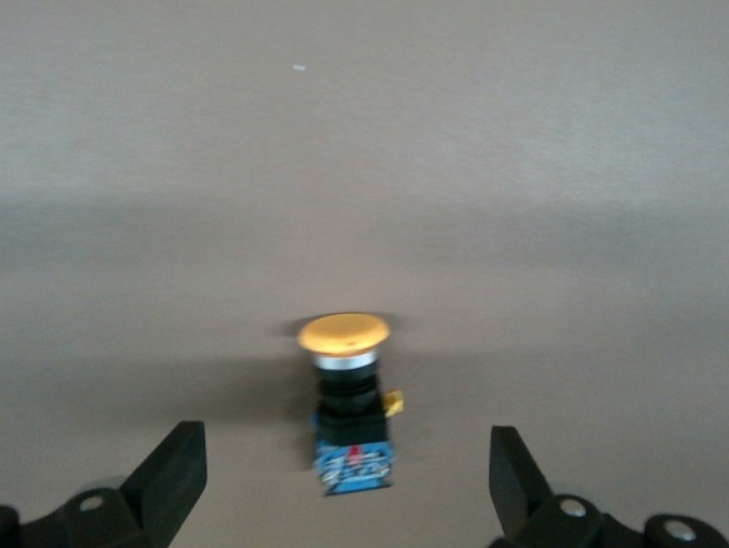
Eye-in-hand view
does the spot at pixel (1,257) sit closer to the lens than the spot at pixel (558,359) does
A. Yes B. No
A
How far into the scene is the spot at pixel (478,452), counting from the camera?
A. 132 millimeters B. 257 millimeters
B
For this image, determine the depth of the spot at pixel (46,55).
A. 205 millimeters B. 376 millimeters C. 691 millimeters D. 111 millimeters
A
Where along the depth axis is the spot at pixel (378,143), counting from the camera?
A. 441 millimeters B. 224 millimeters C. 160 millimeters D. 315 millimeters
B
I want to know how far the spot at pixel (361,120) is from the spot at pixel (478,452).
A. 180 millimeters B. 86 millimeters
A
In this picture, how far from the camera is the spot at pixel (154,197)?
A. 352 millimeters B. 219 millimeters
B
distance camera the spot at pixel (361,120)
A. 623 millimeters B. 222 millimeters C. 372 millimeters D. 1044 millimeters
B
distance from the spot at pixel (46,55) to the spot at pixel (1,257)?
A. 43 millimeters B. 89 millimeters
B
